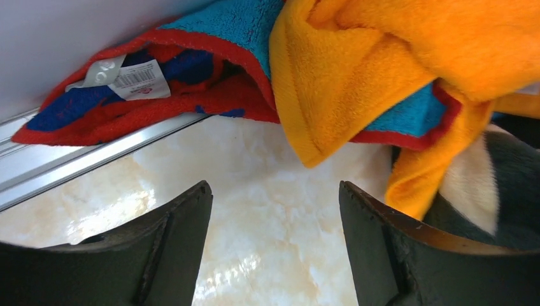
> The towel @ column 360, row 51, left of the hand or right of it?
right
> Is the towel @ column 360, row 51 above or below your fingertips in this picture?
The towel @ column 360, row 51 appears above the fingertips in the picture.
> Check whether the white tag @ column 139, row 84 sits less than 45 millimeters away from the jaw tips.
no
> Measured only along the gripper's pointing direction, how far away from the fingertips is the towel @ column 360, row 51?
4.8 centimeters in the pointing direction.
